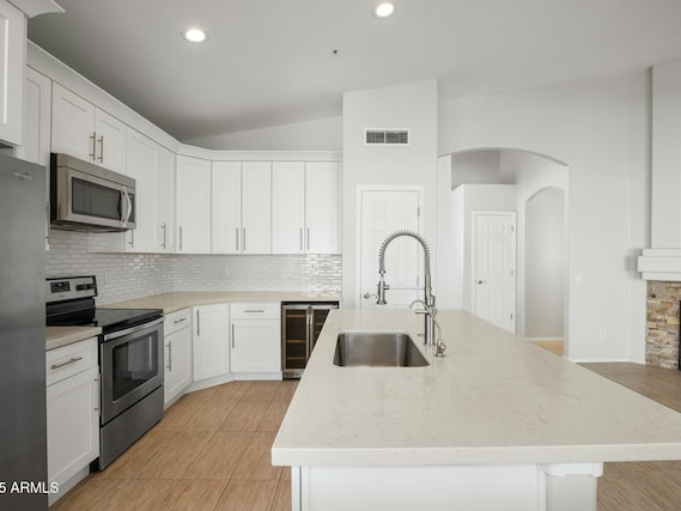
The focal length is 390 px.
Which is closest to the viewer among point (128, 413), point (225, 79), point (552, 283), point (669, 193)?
point (128, 413)

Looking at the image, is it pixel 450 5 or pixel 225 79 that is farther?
pixel 225 79

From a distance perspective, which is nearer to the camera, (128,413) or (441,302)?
(128,413)

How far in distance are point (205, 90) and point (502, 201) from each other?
4.63 m

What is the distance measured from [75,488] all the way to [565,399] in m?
2.64

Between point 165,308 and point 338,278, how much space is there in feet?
6.63

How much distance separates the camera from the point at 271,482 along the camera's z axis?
7.64 ft

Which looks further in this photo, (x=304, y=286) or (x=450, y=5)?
(x=304, y=286)

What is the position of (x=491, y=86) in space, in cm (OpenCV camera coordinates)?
(174, -194, 449)

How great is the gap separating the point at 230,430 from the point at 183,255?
7.74 ft

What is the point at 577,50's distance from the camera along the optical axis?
12.7 feet

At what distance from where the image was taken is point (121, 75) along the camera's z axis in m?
3.31

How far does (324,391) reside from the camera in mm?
1121

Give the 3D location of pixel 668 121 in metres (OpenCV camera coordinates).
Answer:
(3.75, -1.53, 4.37)

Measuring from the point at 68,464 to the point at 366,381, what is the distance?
1961 mm

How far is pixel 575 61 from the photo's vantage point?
4.09m

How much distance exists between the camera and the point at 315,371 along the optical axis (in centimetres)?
133

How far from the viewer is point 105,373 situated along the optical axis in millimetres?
2458

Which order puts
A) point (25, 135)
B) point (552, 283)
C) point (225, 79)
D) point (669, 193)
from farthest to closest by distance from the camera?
1. point (552, 283)
2. point (669, 193)
3. point (225, 79)
4. point (25, 135)

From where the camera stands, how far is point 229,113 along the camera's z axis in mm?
4320

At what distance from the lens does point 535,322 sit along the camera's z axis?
6.36 metres

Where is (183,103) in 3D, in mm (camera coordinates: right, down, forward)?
(-1541, -1498, 3956)

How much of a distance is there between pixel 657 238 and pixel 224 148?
5.25m
